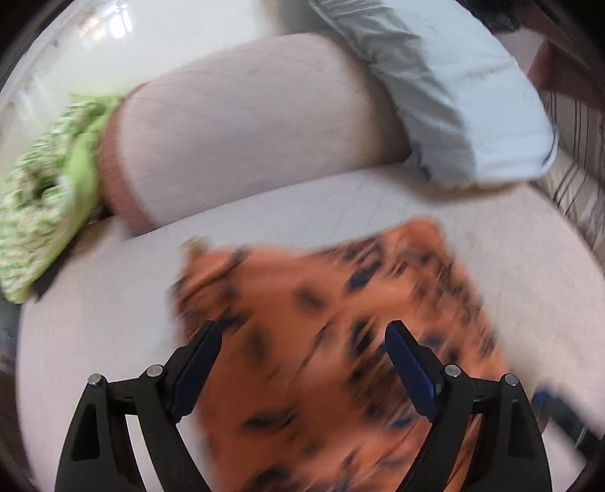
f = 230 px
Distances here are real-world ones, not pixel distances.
- Give an estimate of the distance between the spot at pixel (233, 285) and the spot at pixel (163, 83).
- 0.328m
- camera to the spot at pixel (467, 142) distance pls
- 0.168m
- Depth to the spot at pixel (163, 83), please.
- 0.222m
- Distance from camera to the spot at pixel (134, 422) minus distance to the spot at pixel (339, 376): what is it?
- 0.032m
- Which of these two is further from the camera: the spot at pixel (233, 285), the spot at pixel (272, 124)?
- The spot at pixel (272, 124)
- Estimate the true distance between the spot at pixel (134, 422) and the spot at pixel (146, 199).
- 0.301m
- what is distance of the spot at pixel (146, 199) to the camera
- 0.285m
